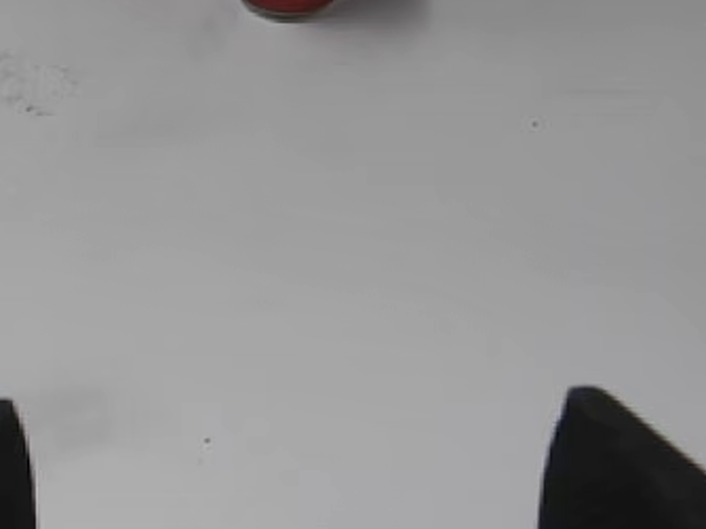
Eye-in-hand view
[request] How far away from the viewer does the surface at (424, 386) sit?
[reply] 14.7 in
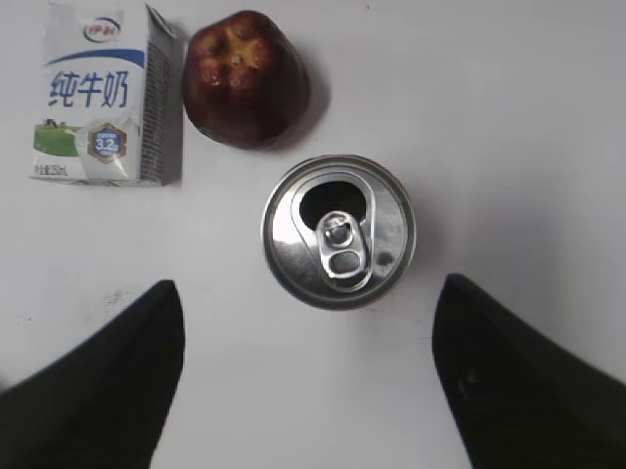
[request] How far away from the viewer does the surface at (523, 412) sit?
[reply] 3.1 in
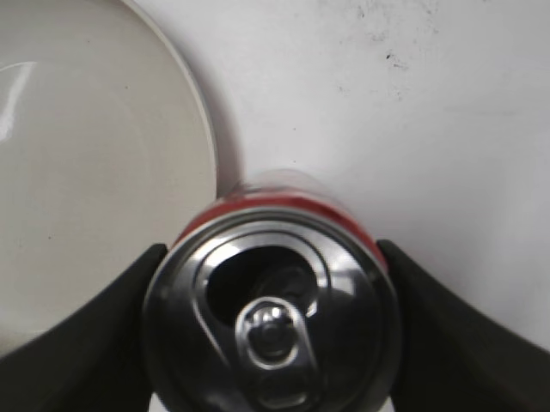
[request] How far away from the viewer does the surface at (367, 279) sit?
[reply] 3.5 in
